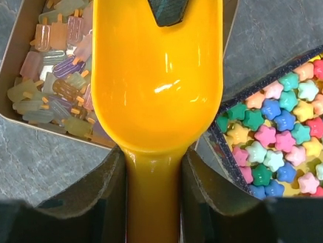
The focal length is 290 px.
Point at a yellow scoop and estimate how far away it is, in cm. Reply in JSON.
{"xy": [156, 69], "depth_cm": 14.6}
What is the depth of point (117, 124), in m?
0.13
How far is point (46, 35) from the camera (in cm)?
29.0
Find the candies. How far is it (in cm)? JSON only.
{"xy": [60, 77], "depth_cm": 29.3}
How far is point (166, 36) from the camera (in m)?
0.15
